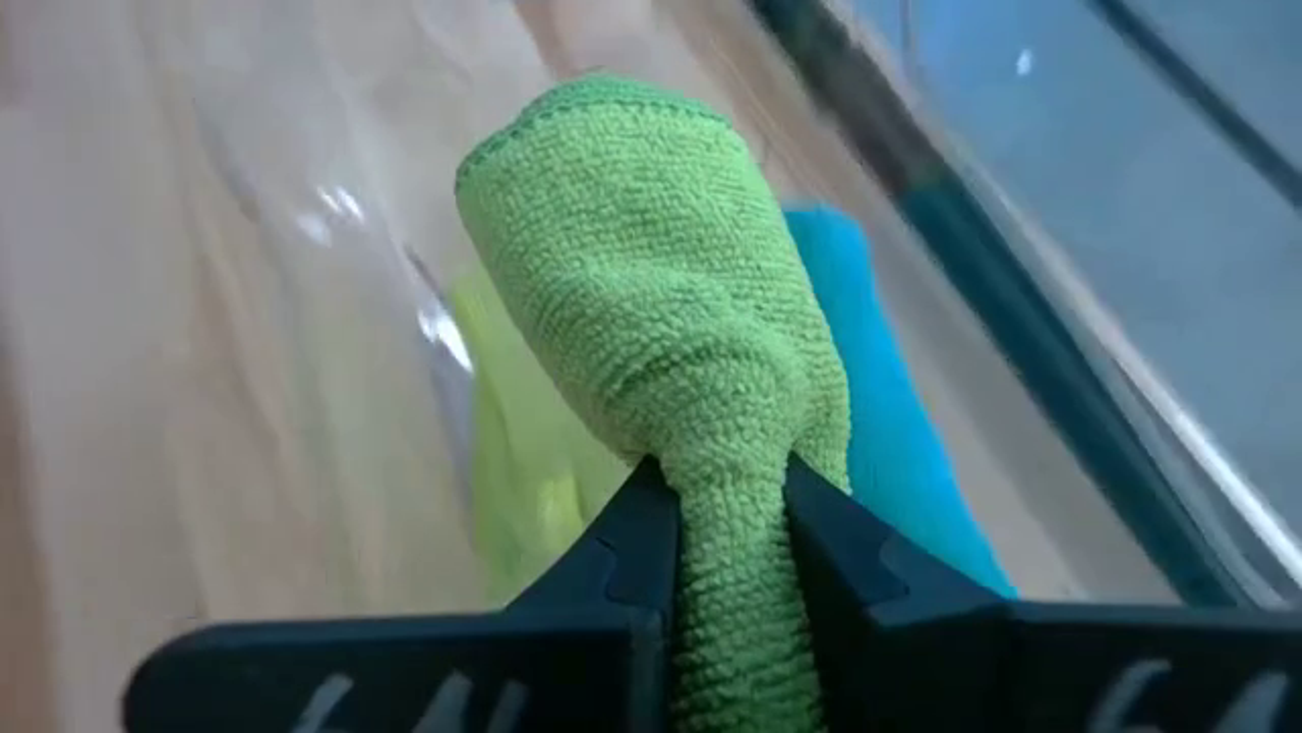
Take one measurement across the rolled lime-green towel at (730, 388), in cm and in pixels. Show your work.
Actual size ≈ 4.0 cm
Endpoints: (608, 441), (830, 346)
Size in pixels = sqrt((830 - 608)^2 + (441 - 346)^2) = 241 px
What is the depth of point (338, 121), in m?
0.27
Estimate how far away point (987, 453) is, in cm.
22.7
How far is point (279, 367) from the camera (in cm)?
22.9
